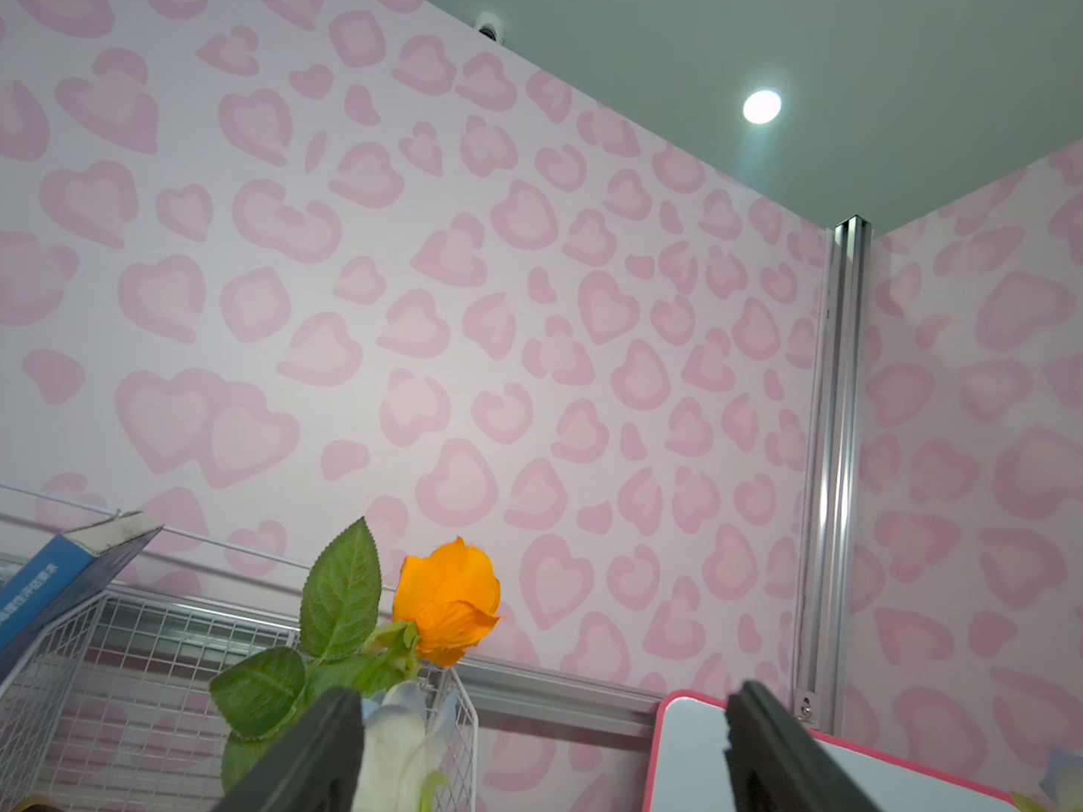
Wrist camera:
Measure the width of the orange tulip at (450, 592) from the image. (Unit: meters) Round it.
0.05m
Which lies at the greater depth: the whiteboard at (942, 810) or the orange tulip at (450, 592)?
The whiteboard
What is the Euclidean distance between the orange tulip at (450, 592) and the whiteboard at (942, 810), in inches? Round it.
16in
